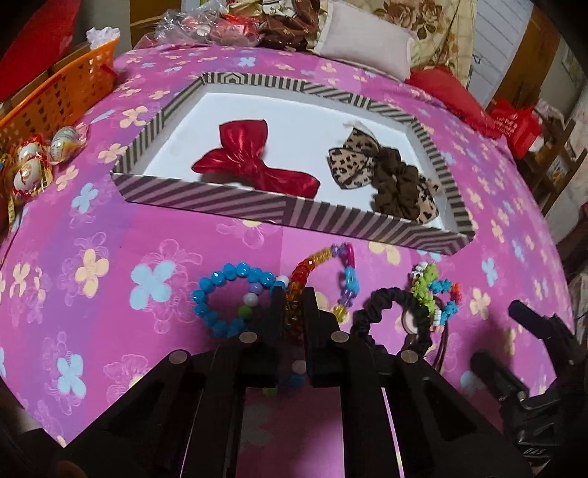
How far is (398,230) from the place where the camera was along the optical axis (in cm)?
16.5

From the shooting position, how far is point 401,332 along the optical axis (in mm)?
148

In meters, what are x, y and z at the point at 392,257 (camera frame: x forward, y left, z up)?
(0.181, -0.087, -0.015)

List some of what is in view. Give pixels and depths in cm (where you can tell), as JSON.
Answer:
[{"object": "red bow", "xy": [250, 157], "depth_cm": 18.2}, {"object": "blue bead bracelet", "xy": [221, 293]}, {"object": "multicolour bead bracelet", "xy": [330, 272]}, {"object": "black scrunchie", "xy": [389, 319], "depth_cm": 15.2}, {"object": "red cushion", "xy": [452, 95], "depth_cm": 52.6}, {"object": "colourful block bracelet", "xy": [437, 290]}]

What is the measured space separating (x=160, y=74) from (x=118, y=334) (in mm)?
490

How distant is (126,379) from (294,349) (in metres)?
0.117

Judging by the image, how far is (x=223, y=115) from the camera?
24.4 centimetres

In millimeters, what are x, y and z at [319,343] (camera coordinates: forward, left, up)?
(78, -11, -38)

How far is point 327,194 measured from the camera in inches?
7.92

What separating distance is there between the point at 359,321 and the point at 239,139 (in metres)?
0.176

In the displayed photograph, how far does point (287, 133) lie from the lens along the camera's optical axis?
0.787ft

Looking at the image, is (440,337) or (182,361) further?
(440,337)

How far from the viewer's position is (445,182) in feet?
0.701

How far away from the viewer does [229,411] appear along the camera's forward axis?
46 millimetres

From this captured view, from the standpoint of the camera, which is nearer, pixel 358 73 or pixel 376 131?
pixel 376 131

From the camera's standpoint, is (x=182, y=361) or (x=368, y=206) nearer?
(x=182, y=361)

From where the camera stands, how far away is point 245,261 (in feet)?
0.518

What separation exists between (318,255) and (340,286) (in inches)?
1.11
